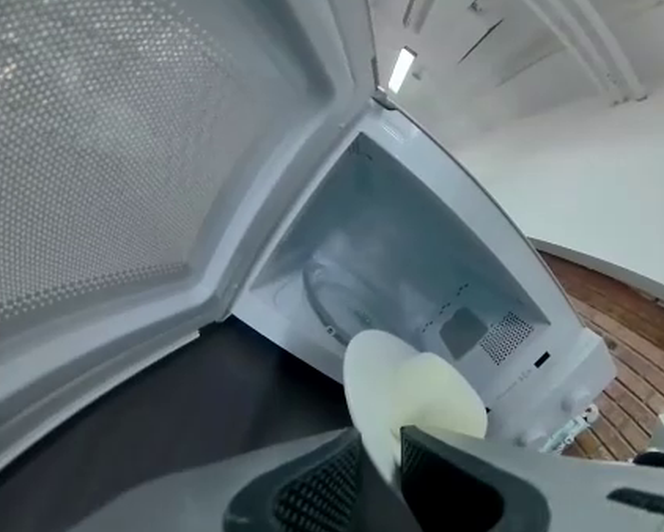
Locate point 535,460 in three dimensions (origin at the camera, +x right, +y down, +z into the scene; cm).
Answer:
(6.2, 5.9, 4.1)

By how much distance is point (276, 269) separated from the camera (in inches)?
12.15

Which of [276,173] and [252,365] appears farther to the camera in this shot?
[252,365]

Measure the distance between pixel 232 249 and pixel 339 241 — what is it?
325 millimetres

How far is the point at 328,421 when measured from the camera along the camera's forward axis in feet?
0.65

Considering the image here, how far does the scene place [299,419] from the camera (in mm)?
184

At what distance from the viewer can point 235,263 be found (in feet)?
0.60

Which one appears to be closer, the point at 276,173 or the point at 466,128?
the point at 276,173

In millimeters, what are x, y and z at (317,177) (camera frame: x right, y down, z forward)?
(-13, -73, 196)

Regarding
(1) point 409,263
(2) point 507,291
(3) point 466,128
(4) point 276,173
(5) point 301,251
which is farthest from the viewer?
(3) point 466,128

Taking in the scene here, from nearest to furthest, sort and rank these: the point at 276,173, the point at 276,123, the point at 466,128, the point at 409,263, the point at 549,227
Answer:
the point at 276,123, the point at 276,173, the point at 409,263, the point at 549,227, the point at 466,128

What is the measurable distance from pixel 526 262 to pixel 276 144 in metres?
0.23

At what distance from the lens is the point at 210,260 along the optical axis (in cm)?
16.7

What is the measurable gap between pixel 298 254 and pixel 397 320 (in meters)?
0.23

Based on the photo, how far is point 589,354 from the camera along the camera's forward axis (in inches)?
6.21

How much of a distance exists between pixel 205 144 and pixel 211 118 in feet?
0.04

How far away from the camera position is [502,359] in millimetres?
226

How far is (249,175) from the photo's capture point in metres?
0.14

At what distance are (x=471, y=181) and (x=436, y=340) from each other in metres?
0.30

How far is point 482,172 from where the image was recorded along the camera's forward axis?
2029 millimetres

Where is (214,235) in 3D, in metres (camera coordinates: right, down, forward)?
(-0.077, -0.022, 0.156)

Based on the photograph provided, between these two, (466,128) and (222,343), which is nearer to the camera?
(222,343)

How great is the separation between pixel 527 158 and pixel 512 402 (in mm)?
2071
